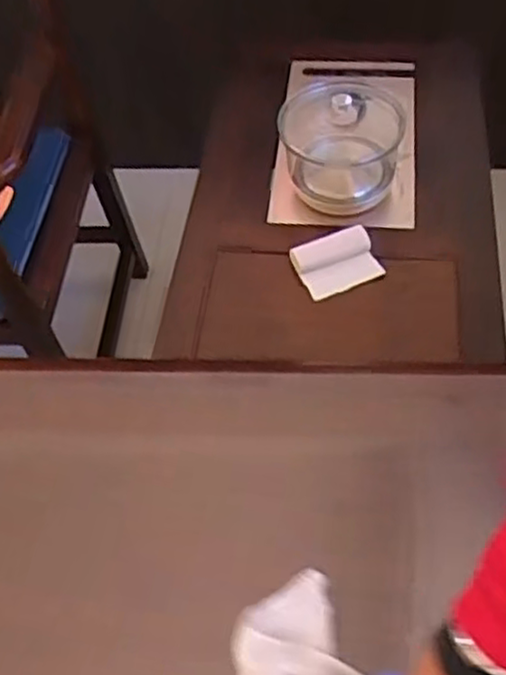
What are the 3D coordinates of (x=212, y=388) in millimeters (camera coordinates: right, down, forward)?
(-39, 50, 714)

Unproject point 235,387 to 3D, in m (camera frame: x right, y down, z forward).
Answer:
(-0.017, 0.049, 0.712)

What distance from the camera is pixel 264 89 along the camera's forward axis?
3.907 ft

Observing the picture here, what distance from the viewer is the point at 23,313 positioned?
3.626ft

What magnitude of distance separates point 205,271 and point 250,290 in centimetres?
6.5

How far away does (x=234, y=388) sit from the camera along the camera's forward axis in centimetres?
71.2

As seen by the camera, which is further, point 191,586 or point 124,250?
point 124,250

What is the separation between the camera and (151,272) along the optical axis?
177.4 centimetres

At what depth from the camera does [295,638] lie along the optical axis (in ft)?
1.829

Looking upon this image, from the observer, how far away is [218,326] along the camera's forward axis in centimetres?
84.7

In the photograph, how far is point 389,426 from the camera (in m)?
0.668

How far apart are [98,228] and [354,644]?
1239 millimetres

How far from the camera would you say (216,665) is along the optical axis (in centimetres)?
59.3

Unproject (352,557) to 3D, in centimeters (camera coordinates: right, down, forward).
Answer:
(8.8, 19.4, 62.0)

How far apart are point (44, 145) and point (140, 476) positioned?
78.9cm

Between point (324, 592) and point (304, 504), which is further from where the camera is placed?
point (304, 504)

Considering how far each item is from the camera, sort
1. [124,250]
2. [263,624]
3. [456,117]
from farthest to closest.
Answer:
1. [124,250]
2. [456,117]
3. [263,624]

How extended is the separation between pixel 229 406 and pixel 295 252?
0.892 ft

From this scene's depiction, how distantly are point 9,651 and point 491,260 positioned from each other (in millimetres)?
694

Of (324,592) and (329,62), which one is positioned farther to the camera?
(329,62)

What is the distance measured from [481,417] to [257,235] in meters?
0.408

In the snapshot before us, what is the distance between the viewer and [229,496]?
660 mm

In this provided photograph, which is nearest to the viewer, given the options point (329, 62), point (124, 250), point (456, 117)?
point (456, 117)
